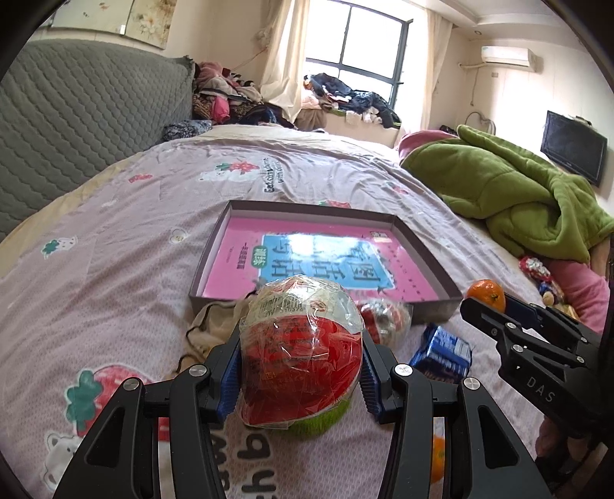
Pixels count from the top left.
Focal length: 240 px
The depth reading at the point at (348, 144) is 126 cm.
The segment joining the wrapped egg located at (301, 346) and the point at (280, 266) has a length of 22 cm.
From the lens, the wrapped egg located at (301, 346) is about 8 cm away.
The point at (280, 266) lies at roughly 29 cm from the camera.
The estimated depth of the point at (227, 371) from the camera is 7 cm.
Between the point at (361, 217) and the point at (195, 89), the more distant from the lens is the point at (195, 89).
